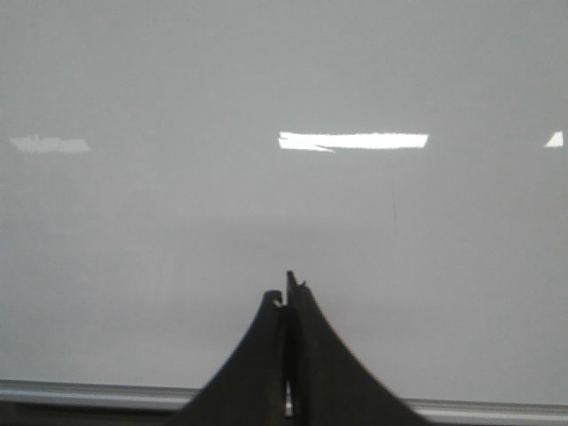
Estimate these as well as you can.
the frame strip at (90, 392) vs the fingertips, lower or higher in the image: lower
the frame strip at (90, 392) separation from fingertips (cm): 33.3
